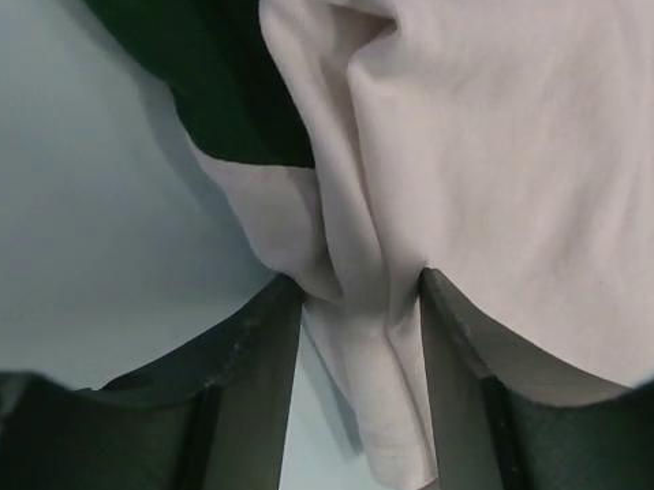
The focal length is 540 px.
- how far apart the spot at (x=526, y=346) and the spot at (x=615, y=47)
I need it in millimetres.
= 81
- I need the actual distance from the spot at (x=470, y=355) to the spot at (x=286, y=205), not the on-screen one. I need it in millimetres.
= 53
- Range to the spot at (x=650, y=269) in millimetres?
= 165
